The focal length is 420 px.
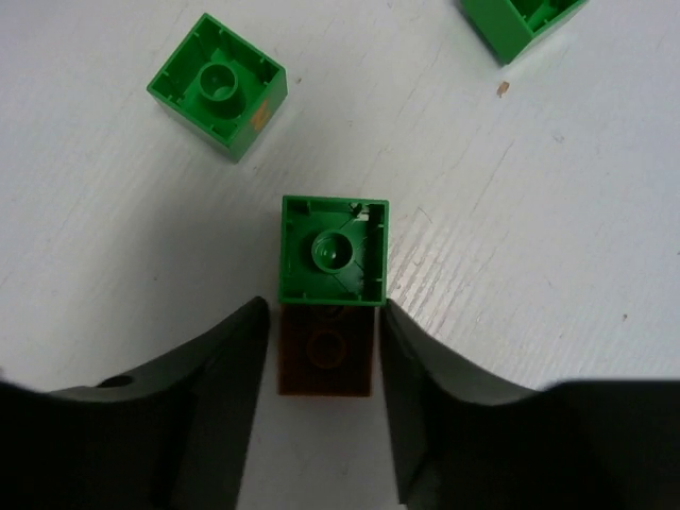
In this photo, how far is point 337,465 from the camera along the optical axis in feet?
0.49

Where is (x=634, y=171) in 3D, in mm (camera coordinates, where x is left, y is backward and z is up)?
(-117, -164, 36)

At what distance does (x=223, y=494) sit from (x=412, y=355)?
5.5 cm

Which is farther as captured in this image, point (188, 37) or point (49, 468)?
point (188, 37)

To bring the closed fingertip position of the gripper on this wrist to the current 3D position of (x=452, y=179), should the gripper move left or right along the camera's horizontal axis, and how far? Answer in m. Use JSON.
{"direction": "right", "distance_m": 0.049}

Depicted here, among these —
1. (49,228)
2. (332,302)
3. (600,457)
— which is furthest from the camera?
(49,228)

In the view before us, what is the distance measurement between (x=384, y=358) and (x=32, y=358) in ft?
0.40

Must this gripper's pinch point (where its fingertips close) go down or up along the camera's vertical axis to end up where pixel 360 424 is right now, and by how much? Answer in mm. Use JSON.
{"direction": "down", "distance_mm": 43}

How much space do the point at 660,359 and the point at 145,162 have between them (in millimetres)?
210

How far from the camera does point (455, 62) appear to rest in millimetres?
161

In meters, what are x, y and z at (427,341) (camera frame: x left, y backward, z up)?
(-0.022, -0.103, -0.020)

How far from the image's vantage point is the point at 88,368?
0.478 ft

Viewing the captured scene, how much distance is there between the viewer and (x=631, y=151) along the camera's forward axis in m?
0.16

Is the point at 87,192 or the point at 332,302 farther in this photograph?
the point at 87,192

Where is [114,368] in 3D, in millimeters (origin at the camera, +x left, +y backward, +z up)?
(80, -146, -38)

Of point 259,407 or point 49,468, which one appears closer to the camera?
point 49,468

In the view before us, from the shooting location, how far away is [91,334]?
0.480 feet

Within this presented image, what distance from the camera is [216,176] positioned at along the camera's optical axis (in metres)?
0.15

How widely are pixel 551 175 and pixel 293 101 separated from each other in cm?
10.4

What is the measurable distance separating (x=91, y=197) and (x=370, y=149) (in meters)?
0.10

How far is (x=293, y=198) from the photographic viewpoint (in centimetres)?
12.1

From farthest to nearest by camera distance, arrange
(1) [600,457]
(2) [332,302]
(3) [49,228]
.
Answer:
(3) [49,228] → (2) [332,302] → (1) [600,457]

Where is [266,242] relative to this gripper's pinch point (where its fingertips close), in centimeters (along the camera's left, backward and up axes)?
(2.1, -0.3, 2.3)

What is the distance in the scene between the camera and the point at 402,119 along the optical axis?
158 mm

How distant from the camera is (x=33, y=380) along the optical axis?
144 mm

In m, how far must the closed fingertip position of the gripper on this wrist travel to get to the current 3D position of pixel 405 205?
0.05

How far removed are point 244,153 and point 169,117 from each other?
3.1 cm
